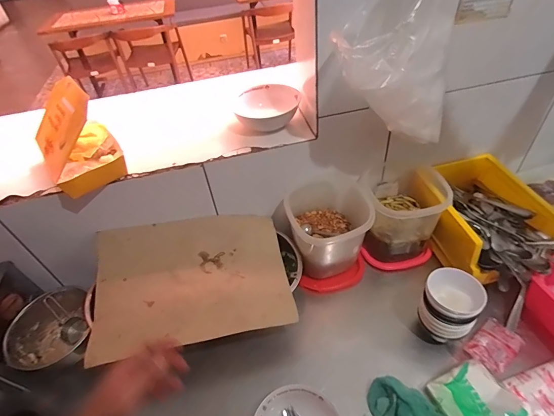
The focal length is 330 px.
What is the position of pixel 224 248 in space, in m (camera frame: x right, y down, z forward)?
(-0.115, 0.089, 0.727)

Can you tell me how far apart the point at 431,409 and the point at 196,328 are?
1.395 ft

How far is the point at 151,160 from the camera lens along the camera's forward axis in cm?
106.9

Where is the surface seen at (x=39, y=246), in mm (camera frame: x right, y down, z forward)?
(-532, 87, 743)

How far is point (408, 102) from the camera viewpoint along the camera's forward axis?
558mm

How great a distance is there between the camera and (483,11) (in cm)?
57.0

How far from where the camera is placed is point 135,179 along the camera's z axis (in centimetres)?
65.7

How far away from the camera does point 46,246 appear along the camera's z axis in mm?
747

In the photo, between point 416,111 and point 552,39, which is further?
point 552,39

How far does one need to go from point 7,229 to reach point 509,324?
1029 mm

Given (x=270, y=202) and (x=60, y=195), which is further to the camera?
(x=270, y=202)

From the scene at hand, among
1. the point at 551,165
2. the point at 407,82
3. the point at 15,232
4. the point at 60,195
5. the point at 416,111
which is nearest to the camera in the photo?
the point at 407,82

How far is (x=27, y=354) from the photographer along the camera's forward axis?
2.261ft

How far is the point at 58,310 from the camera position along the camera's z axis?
74.6 centimetres

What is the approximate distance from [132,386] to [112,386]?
0.02m

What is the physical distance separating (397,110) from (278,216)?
360 mm

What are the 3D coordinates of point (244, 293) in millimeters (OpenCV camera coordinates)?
(-64, 169, 654)

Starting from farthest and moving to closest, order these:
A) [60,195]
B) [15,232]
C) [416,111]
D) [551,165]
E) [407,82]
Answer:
1. [551,165]
2. [15,232]
3. [60,195]
4. [416,111]
5. [407,82]

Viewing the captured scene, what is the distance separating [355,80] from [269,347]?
51.7cm

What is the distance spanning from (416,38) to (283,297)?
1.611ft

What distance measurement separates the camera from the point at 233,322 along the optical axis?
2.012 feet

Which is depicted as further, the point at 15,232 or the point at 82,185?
the point at 15,232

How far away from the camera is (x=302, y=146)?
0.68m
